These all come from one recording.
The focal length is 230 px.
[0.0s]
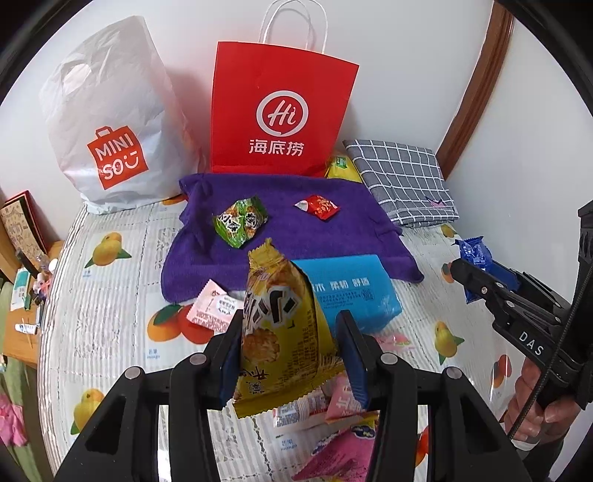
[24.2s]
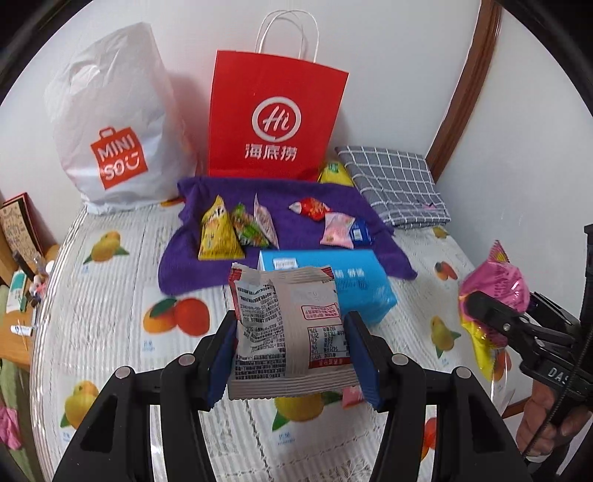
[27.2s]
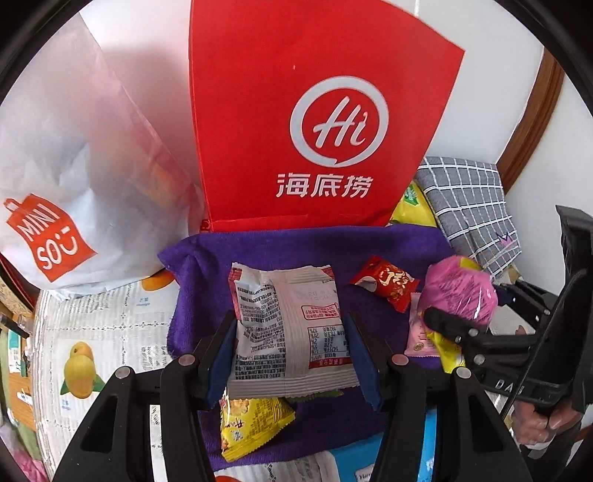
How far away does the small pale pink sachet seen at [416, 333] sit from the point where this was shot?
20.7 cm
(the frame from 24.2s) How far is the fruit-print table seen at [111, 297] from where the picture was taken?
22.5 cm
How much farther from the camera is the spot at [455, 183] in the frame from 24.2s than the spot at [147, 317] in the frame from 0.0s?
36.2 cm
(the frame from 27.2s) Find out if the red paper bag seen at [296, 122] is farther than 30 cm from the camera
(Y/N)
N
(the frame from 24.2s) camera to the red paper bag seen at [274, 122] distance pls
34.0 cm
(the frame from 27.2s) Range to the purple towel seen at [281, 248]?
24.4 cm
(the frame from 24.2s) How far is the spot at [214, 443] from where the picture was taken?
15.1 cm
